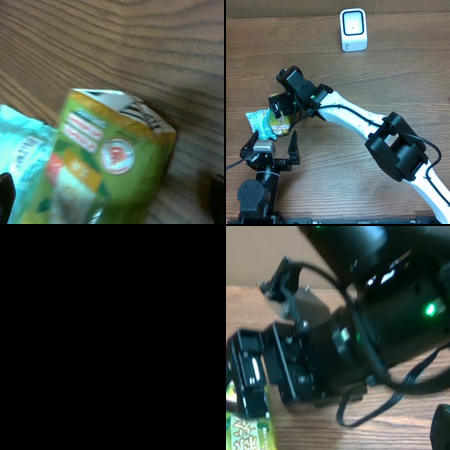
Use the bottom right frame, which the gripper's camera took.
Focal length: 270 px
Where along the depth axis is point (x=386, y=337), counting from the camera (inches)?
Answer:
Roughly 6.4 inches from the viewpoint.
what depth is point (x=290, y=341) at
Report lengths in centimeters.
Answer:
I'd say 19.4 centimeters.
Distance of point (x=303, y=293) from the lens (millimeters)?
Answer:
The camera is 238 millimeters from point (x=303, y=293).
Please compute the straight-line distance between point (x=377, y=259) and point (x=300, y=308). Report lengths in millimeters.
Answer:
Around 94 millimeters, point to point.
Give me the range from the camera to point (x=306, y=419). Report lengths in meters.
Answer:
About 0.302 meters.
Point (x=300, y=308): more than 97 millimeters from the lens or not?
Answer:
yes
